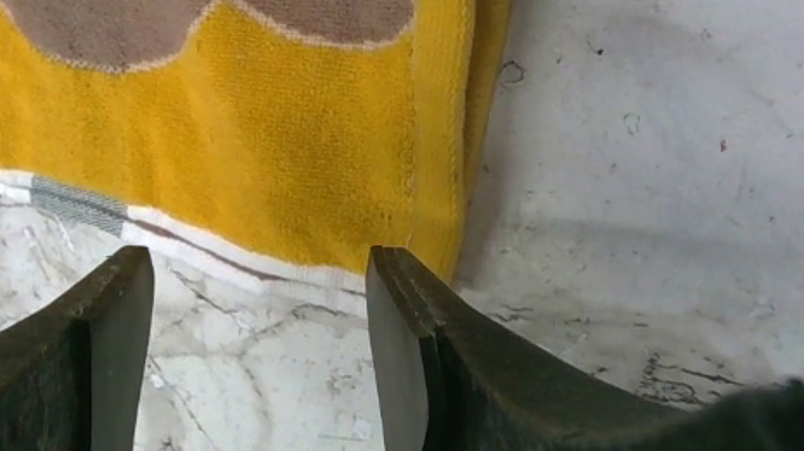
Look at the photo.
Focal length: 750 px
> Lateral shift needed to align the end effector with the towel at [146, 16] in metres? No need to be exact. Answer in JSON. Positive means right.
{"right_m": -0.04}
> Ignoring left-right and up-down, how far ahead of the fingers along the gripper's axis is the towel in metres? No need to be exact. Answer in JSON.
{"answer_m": 0.09}
